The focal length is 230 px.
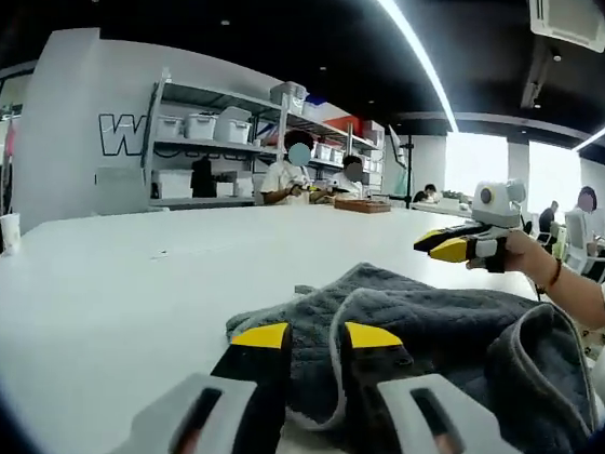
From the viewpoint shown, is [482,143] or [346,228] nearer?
[346,228]

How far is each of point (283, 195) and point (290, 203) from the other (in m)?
0.096

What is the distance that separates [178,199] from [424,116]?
5.295 metres

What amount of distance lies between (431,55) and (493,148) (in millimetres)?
3459

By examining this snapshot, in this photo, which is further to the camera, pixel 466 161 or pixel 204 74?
pixel 466 161

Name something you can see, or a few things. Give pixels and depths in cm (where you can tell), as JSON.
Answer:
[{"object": "paper cup", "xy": [8, 230]}, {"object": "white table", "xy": [126, 289], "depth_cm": 21.9}, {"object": "wooden box", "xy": [361, 205], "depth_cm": 129.2}, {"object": "grey towel", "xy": [430, 322], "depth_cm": 13.0}]

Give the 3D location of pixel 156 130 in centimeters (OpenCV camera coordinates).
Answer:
(-135.7, -87.4, 164.6)

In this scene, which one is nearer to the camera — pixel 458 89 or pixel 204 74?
pixel 204 74

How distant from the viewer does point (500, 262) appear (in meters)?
0.248

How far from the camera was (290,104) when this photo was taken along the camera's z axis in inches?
103.19

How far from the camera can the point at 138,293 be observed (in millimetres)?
218

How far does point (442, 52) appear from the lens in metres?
1.966

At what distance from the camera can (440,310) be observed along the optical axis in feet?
0.462

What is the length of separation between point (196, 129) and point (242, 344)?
2.178 m

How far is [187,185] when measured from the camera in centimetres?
210.7

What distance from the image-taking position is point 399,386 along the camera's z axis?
6.0cm

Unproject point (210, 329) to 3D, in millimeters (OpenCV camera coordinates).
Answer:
(-87, 95, 186)

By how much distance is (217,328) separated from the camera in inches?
7.47
